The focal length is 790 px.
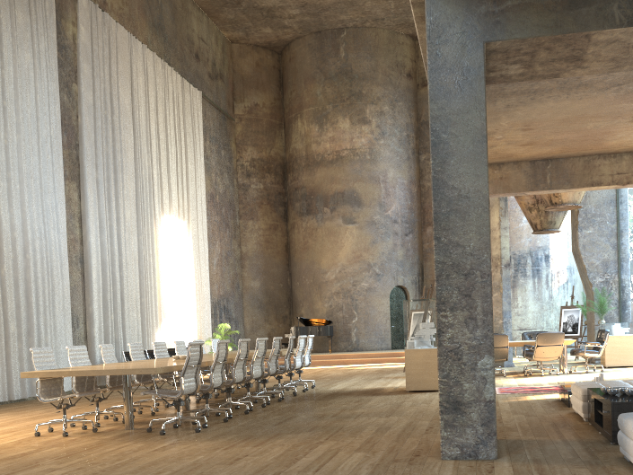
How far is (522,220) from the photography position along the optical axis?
88.2ft

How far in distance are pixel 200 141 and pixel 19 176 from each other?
34.3 ft

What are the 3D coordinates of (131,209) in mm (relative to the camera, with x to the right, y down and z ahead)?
(-4532, -649, 19806)

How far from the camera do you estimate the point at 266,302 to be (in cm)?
2913

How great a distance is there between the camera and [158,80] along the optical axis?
2233 cm

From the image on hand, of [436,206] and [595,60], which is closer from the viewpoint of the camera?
[436,206]

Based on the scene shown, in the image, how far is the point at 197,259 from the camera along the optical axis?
944 inches

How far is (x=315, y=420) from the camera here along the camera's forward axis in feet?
30.6

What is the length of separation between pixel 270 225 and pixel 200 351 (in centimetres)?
2067

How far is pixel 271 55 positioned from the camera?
30.7 meters

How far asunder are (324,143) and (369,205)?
8.88 feet

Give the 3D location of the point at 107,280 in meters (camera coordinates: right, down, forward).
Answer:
(-4.73, 0.98, 18.00)

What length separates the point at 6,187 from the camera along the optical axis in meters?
14.8

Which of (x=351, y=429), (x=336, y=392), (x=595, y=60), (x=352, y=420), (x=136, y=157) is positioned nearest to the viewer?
(x=595, y=60)

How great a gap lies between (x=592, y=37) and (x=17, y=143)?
11.7 m

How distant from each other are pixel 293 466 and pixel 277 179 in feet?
80.2

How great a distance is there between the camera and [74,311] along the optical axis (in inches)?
663

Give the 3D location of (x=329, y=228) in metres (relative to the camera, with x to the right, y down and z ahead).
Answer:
(0.48, -0.29, 28.24)

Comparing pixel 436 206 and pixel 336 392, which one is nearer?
pixel 436 206

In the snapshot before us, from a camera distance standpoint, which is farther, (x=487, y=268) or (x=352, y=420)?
(x=352, y=420)

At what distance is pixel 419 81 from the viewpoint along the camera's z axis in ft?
98.7

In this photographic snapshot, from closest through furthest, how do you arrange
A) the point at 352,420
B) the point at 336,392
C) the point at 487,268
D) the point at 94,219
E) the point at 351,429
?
the point at 487,268 < the point at 351,429 < the point at 352,420 < the point at 336,392 < the point at 94,219

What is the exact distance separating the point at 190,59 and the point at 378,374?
1232 cm
